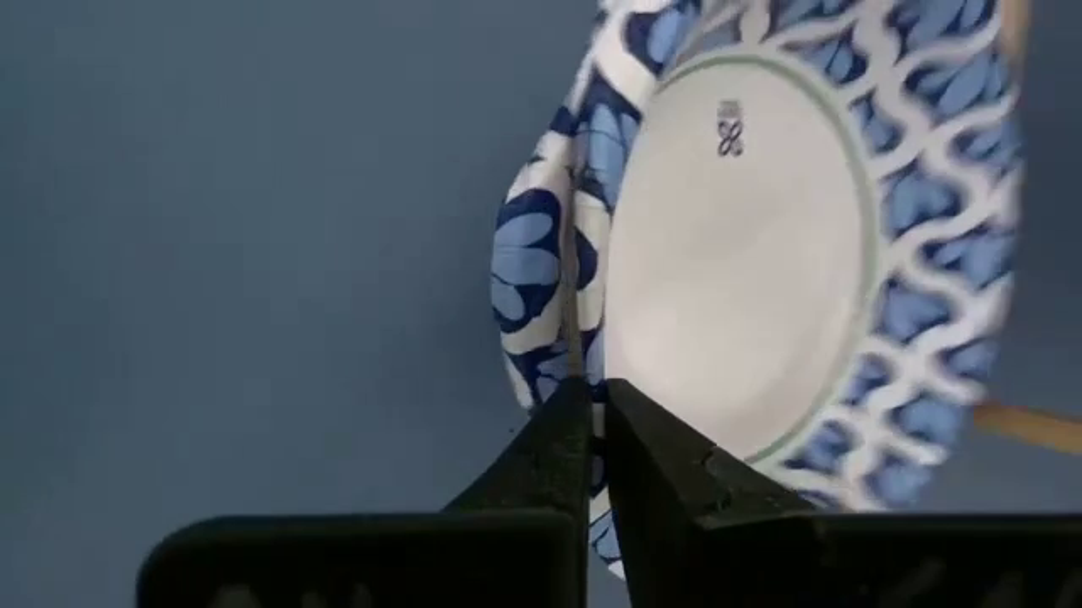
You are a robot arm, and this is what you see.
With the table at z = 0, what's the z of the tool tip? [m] 0.090 m.
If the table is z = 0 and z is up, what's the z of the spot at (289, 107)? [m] 0.000 m.
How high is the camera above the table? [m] 0.193 m.
